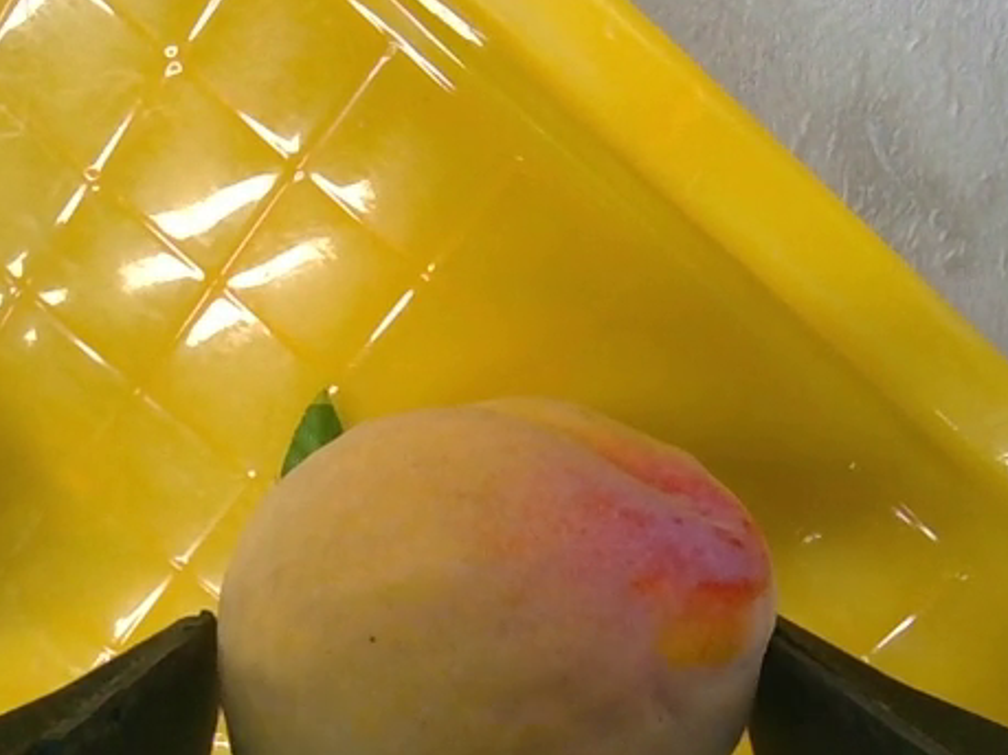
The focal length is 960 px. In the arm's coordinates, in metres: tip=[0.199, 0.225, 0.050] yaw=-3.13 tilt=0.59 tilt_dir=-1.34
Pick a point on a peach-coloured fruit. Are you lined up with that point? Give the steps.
Peach-coloured fruit: at (497, 615)
Spot straight below the gripper: (479, 660)
Error right in the picture ≈ 0.007 m
Error up in the picture ≈ 0.021 m
Picture right, in the arm's axes = (cos(yaw), sin(yaw)) = (cos(-3.13), sin(-3.13)) = (-1.000, -0.012)
Picture up, in the arm's axes = (-sin(yaw), cos(yaw)) = (0.012, -1.000)
Move = error right × picture right + error up × picture up = 0.007 × (-1.000, -0.012) + 0.021 × (0.012, -1.000) = (-0.007, -0.021) m
Goal = tip + move = (0.199, 0.225) + (-0.007, -0.021) = (0.192, 0.204) m
Length of the move = √((-0.007)² + (-0.021)²) = 0.022 m
Lined up (within 0.02 m)? 0.022 ≥ 0.02, so no
